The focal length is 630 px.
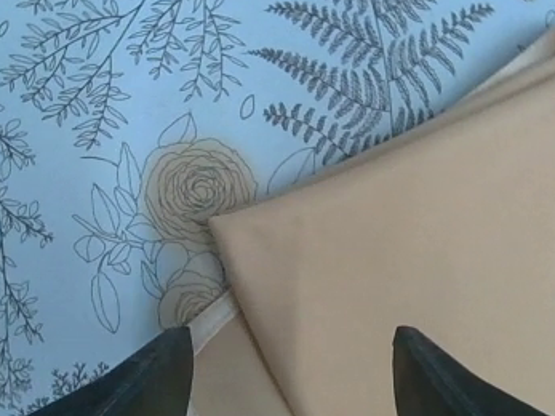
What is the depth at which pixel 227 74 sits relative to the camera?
0.750ft

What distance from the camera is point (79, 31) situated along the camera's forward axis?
219 millimetres

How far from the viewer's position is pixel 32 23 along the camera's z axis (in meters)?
0.216

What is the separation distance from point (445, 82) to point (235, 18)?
0.084 meters

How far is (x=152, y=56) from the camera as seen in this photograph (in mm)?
224

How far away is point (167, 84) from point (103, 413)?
0.501 ft

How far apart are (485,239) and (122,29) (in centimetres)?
15.2

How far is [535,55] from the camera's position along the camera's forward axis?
23.9 cm

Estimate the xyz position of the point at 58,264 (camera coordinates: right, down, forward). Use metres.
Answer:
(-0.072, 0.019, 0.208)

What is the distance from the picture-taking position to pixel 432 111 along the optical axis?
0.245 metres

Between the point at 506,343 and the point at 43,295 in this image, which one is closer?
the point at 43,295

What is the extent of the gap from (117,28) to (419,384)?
0.164 meters

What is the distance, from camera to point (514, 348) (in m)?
0.239

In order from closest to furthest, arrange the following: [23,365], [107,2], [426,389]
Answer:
[426,389], [23,365], [107,2]

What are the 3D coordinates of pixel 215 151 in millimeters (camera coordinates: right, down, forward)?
(-22, -20, 224)

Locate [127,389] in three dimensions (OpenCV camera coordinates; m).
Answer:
(-0.024, 0.029, 0.100)

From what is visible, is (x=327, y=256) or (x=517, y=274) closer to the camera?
(x=327, y=256)

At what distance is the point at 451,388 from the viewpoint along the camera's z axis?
0.100 m

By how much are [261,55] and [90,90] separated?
0.061 metres

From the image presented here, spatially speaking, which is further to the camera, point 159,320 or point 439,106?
point 439,106

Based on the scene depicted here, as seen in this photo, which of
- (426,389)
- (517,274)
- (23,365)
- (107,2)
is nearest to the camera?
(426,389)

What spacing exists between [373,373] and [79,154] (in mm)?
129

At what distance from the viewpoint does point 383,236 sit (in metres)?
0.225
